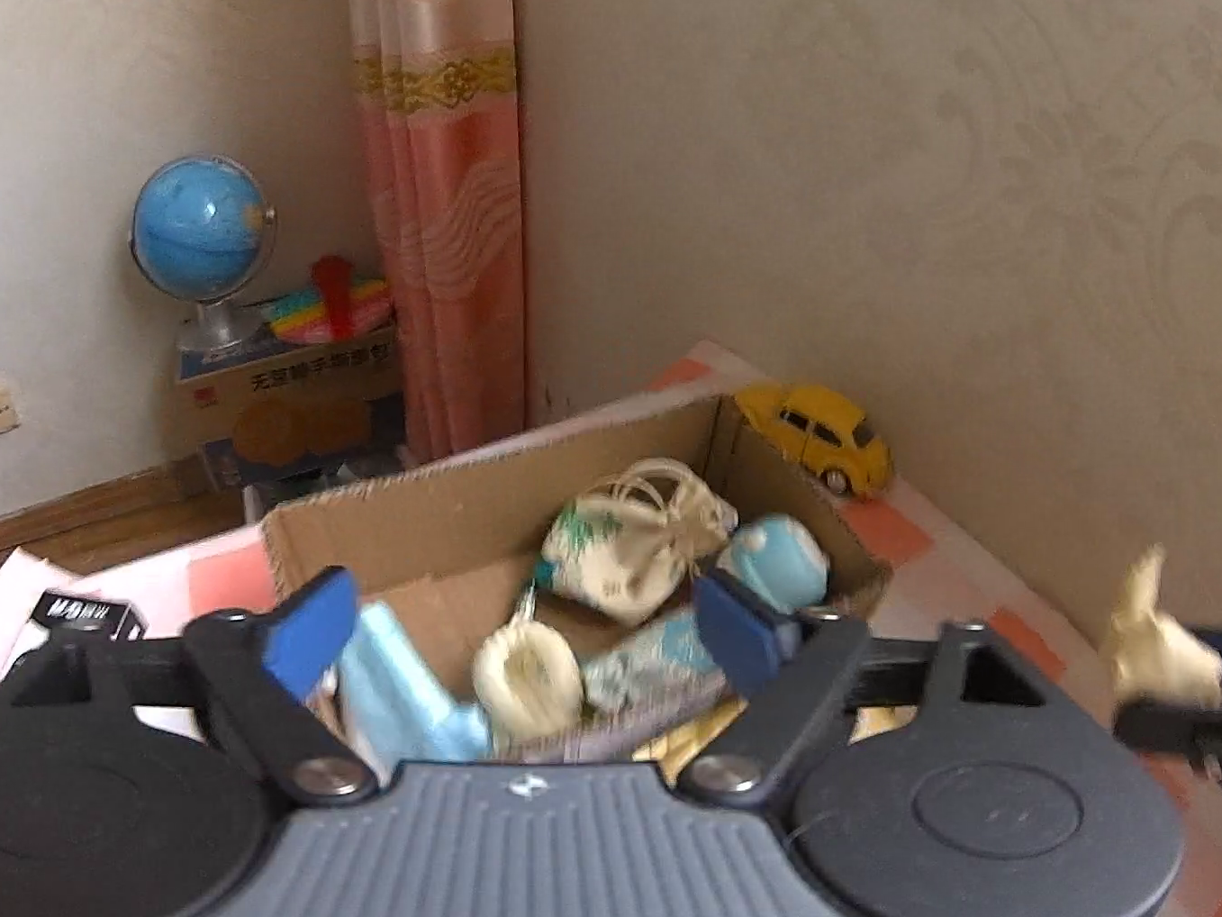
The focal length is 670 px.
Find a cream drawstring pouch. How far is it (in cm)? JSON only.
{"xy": [617, 552], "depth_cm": 30.4}
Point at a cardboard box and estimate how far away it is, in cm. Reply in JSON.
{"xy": [267, 410], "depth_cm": 91.9}
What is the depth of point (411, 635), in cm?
28.7
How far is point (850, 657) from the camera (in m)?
0.082
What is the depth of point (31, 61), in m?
0.687
